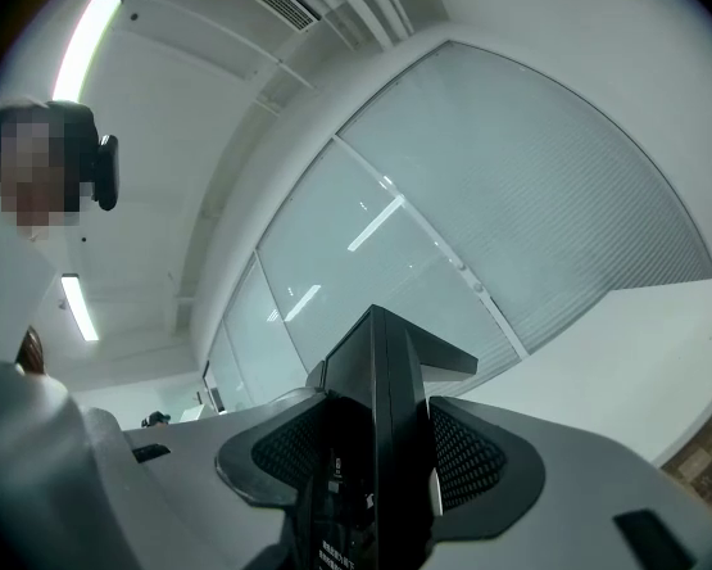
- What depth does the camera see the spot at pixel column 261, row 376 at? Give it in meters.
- Approximately 1.487 meters.
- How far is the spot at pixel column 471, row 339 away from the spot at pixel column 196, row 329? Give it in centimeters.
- That's roughly 364.8 centimeters.
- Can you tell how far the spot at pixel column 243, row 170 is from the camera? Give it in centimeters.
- It's 185.7 centimeters away.
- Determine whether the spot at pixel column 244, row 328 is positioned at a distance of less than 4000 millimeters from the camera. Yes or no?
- Yes
